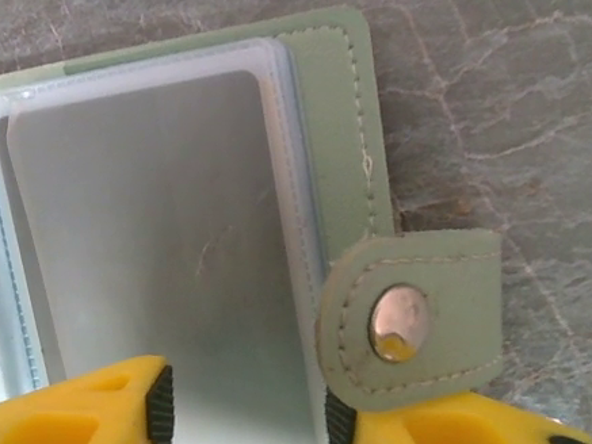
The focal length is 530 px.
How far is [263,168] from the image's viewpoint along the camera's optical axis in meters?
0.094

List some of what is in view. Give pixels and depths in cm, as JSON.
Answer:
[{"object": "card", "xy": [161, 237], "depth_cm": 9.9}]

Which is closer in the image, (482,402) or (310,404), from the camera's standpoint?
(482,402)

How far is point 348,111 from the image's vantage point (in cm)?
9.2

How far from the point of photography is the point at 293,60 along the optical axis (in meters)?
0.090

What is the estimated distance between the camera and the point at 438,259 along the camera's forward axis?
0.240 feet

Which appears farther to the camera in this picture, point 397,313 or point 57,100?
point 57,100

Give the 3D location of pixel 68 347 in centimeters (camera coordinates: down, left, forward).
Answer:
(2.6, 4.7, 10.7)

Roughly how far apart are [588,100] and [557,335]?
1.62 inches

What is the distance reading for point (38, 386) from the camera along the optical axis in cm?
11.1

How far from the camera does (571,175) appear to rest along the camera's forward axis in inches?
3.71

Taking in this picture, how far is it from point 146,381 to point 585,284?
0.248 ft

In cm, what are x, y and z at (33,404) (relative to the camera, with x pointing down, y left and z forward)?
(2.5, 3.6, 7.1)

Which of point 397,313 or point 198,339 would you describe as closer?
point 397,313

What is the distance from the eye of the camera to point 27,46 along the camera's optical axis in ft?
0.346

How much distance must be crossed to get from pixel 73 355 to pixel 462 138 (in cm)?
8.7

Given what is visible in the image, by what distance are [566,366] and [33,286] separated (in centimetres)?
10.3

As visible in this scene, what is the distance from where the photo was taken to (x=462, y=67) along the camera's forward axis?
0.307 feet
